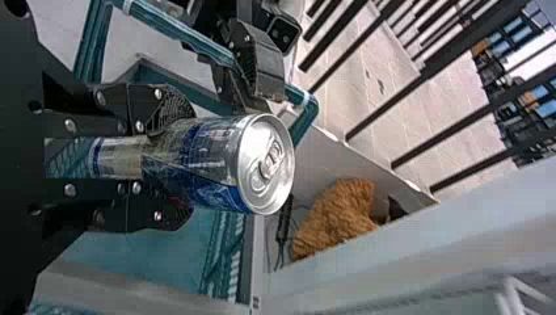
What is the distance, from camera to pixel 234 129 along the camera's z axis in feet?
0.429

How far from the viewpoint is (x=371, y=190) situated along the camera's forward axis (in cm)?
136.3

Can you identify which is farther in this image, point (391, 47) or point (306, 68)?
point (391, 47)

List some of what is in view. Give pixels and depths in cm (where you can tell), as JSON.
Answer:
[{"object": "basket", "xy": [142, 248]}, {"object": "can", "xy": [265, 162], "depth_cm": 13.9}]

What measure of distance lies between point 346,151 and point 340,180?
0.632ft

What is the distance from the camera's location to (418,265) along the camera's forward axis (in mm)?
259

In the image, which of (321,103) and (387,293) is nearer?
(387,293)

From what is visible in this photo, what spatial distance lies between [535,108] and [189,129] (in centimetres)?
557.8

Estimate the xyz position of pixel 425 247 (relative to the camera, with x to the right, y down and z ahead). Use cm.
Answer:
(12.2, 7.8, 24.2)

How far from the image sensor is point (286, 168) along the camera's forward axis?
15.2cm

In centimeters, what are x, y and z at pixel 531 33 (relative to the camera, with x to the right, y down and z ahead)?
(372.0, -183.3, 422.3)

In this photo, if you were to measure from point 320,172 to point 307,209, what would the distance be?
30.5cm

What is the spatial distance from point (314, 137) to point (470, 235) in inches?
39.56

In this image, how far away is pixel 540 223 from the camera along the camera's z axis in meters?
0.190

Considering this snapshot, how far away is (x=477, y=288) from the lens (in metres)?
0.279

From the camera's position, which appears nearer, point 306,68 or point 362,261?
point 362,261

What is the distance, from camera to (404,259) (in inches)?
10.11

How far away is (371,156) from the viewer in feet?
4.284
